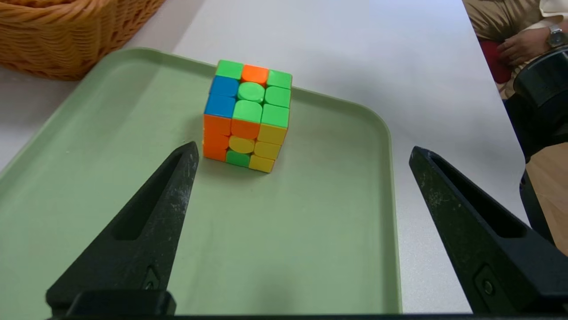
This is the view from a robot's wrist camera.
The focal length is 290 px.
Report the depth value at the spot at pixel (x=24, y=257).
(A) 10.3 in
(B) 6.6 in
B
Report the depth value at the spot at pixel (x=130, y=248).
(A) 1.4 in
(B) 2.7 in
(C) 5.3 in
B
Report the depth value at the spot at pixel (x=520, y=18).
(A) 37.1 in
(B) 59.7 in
A
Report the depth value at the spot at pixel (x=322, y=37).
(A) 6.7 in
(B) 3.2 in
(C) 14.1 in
C
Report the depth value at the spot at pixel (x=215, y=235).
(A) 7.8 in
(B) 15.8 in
A
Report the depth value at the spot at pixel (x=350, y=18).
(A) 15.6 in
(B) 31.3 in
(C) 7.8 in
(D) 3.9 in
A
